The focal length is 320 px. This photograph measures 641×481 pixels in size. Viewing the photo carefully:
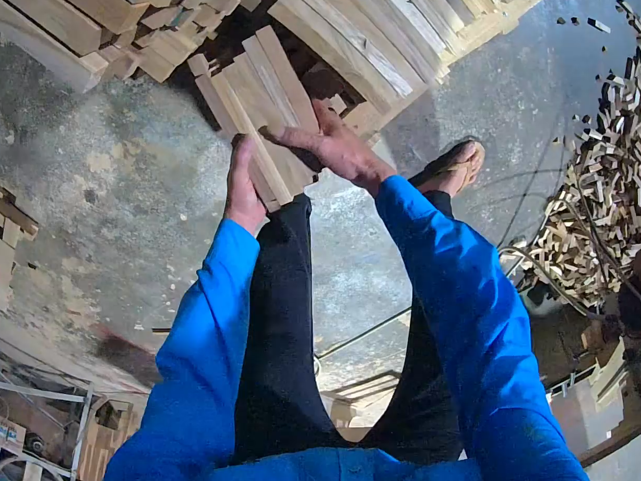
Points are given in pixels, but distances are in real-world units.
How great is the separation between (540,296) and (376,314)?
2.606ft

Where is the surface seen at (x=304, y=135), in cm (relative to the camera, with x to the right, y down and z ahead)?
(-1.9, -13.3, 39.3)

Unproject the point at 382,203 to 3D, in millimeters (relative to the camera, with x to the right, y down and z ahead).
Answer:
(78, -46, 396)

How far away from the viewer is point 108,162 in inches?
30.56

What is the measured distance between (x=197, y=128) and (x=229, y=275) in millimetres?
503

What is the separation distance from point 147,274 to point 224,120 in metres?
0.971

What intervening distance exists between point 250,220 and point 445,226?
0.917 ft

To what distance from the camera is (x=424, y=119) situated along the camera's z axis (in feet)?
2.495

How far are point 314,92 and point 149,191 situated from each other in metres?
0.631

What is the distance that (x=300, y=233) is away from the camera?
725mm

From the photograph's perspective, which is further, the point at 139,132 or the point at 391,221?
the point at 139,132

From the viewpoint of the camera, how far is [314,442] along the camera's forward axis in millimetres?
512

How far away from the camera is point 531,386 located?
227 mm

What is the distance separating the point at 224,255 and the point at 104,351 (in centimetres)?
193.2

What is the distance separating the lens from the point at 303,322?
62.0cm

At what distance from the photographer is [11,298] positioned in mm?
1234

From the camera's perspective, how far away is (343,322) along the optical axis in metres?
1.392

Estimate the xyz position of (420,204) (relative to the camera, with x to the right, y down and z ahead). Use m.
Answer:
(0.120, -0.043, 0.370)

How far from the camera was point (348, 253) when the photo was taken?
109.2 centimetres
